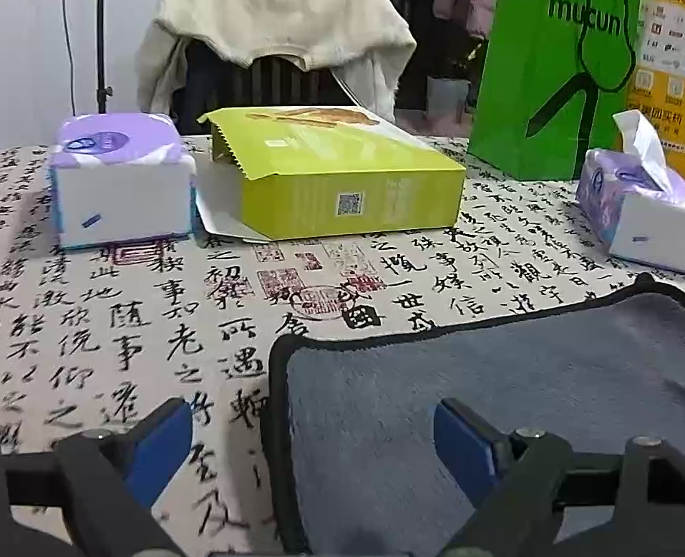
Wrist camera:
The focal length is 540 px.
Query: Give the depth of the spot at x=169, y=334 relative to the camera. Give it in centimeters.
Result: 26.9 centimeters
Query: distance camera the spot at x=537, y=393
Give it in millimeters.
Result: 240 millimeters
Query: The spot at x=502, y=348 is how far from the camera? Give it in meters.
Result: 0.270 meters
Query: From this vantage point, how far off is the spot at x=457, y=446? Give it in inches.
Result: 5.0 inches
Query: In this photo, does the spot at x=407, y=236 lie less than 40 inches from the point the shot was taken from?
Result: Yes
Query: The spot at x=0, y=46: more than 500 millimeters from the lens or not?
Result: Yes
